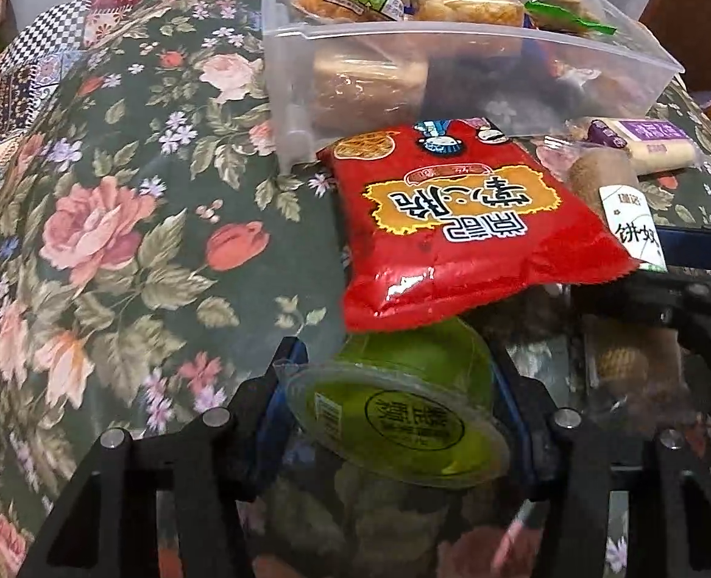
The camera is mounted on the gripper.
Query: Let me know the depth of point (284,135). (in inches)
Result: About 5.9 in from the camera.
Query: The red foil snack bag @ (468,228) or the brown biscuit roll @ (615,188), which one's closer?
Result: I'd say the red foil snack bag.
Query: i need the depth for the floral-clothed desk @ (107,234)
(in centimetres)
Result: The depth is 14.9 cm.
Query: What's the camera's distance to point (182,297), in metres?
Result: That's 0.142 m.
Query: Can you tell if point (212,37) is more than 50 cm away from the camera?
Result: No
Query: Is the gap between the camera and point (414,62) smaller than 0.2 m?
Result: Yes
